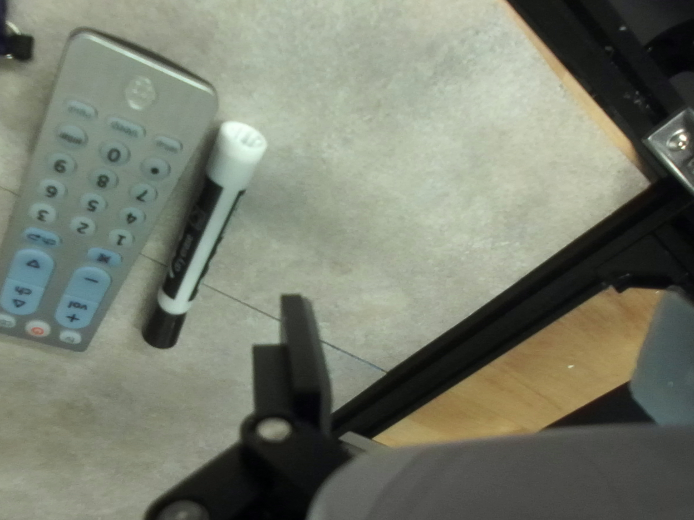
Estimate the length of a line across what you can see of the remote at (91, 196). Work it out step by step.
Physical size ≈ 4.7 cm
Edge pixels: (25, 175), (156, 217)
Apparent size = √((156 − 25)² + (217 − 175)²) = 138 px
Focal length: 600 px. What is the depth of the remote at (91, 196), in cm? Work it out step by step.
Depth = focal length × physical size / apparent size = 600 × 4.7 / 138 = 20.4 cm
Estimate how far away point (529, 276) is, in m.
0.301
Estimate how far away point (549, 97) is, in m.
0.231
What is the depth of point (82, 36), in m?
0.173
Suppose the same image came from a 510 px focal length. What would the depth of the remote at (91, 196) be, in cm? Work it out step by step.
Depth = focal length × physical size / apparent size = 510 × 4.7 / 138 = 17.4 cm
